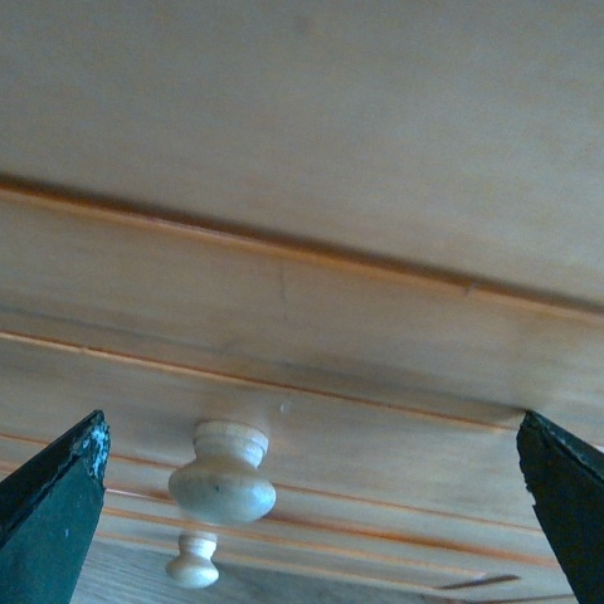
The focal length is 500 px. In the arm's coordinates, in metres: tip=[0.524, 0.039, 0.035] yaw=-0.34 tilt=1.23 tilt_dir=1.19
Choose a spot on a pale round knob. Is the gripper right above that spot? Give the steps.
Pale round knob: pixel (222, 472)
Where the gripper would land: (304, 420)
Offset right in the picture ≈ -0.015 m
Offset up in the picture ≈ -0.006 m
Picture right, in the arm's axes = (cos(yaw), sin(yaw)) = (cos(-0.34), sin(-0.34)) = (0.943, -0.333)
Picture up, in the arm's axes = (-sin(yaw), cos(yaw)) = (0.333, 0.943)
Move = offset right × picture right + offset up × picture up = -0.015 × (0.943, -0.333) + (-0.006) × (0.333, 0.943) = (-0.016, -0.001) m
New position = tip + move = (0.524, 0.039) + (-0.016, -0.001) = (0.508, 0.038) m
Length of the move = √((-0.016)² + (-0.001)²) = 0.016 m
Lined up (within 0.02 m)? 0.016 < 0.02, so yes
